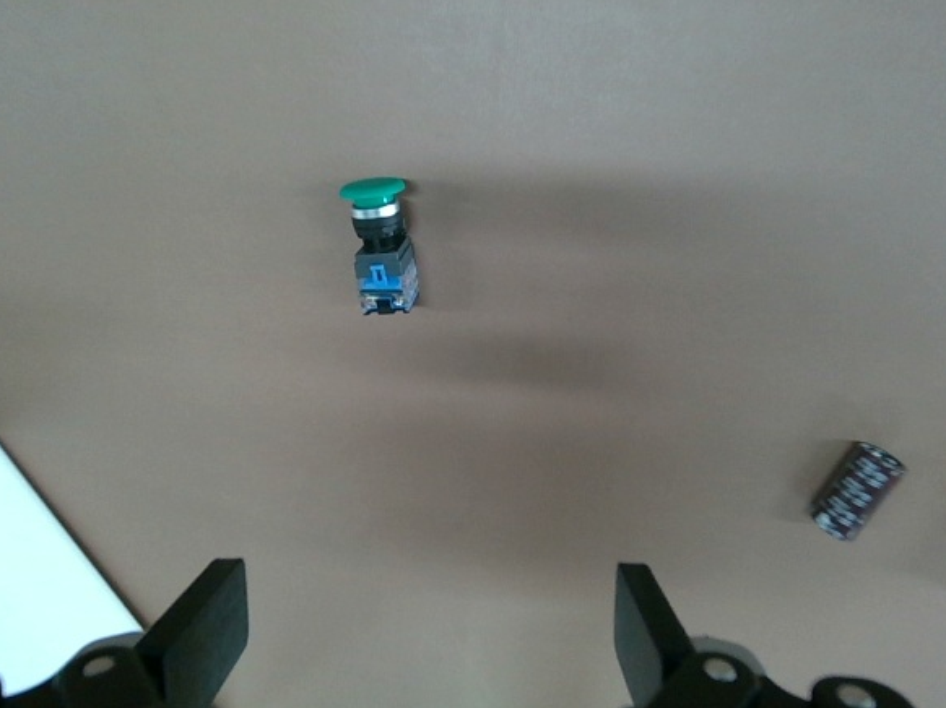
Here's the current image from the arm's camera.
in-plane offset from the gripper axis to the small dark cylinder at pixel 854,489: Right: 10.1 inches, down: 2.3 inches.
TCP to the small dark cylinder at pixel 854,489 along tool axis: 9.2 inches.
